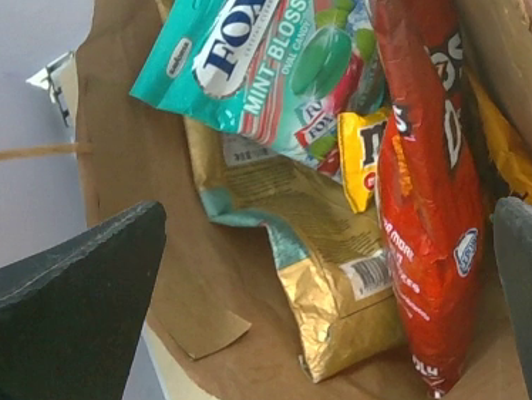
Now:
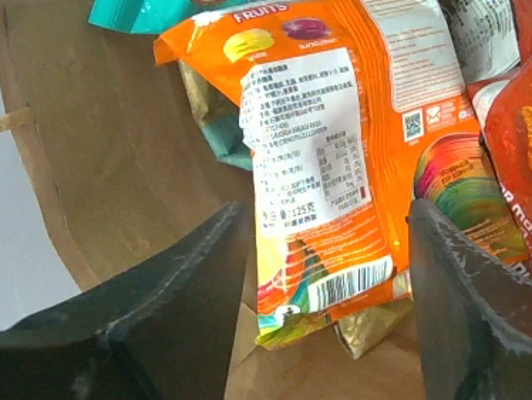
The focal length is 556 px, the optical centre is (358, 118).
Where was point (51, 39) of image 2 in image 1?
[110, 104]
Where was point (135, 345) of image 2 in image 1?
on the gripper
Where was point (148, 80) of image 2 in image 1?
[167, 149]
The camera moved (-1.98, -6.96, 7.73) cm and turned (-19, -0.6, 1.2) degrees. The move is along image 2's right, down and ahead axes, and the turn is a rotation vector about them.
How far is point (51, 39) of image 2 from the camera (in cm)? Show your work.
In image 1: (110, 104)
Lens distortion: small
Without the rotation = (110, 104) rotated by (19, 0.6, -1.2) degrees = (99, -83)
Parallax in y = -83 − 39 = -122 px
Pixels from centre = -83 − 118 = -201 px
Depth = (focal length × move down − pixels from centre × move ahead) / parallax = (556 × (-6.96) − (-201) × 7.73) / (-122) = (-3869.76 − (-1553.73)) / (-122) = -2316.03 / (-122) = 19.0 cm
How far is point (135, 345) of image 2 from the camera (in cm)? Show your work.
In image 1: it moves with the camera, so can't triangulate
Estimated depth ≈ 6.8 cm
